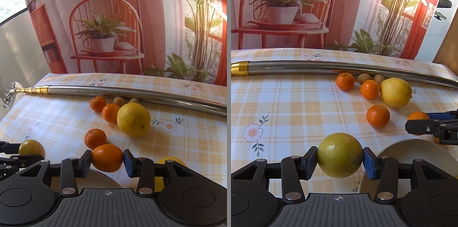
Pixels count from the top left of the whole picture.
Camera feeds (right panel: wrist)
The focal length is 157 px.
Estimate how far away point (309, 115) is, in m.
0.238
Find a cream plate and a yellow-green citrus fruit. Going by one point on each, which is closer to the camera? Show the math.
Cream plate: at (411, 151), depth ≈ 20.8 cm
Yellow-green citrus fruit: at (339, 155), depth ≈ 12.6 cm
Compare the depths: 12.6 < 20.8
Closer to the camera: yellow-green citrus fruit
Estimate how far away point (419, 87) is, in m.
0.362
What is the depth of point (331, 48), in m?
0.706
